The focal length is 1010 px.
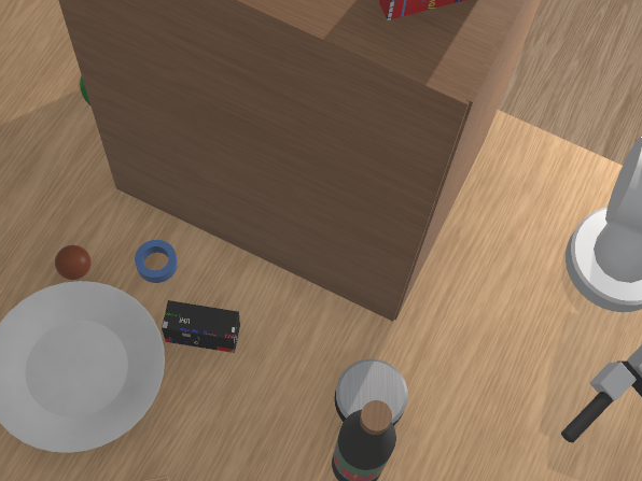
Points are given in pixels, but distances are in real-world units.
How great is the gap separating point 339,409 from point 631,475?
0.36m

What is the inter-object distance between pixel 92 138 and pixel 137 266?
203 mm

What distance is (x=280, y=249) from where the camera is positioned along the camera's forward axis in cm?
122.2

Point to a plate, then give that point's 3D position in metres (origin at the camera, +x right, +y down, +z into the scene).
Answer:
[73, 366], at (-0.292, 0.149, 1.208)

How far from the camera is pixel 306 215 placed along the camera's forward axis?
1103 millimetres

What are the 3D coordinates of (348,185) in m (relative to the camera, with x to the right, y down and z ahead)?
(0.027, -0.054, 0.995)

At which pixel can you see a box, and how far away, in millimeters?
(200, 326), 1184 millimeters

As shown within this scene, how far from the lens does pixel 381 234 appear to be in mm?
1054

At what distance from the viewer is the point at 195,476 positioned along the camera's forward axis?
3.829 feet

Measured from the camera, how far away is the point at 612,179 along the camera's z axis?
1.35 m

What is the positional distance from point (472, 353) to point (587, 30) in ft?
5.09

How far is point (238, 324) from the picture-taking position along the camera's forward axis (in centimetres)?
121.5

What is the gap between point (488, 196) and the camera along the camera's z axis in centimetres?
133.1

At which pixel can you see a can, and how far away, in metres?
(370, 386), 1.183 metres

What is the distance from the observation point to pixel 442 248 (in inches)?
51.08

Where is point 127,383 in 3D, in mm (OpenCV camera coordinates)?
(-228, 169, 1201)

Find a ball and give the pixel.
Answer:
[72, 262]

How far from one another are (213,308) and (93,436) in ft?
0.65
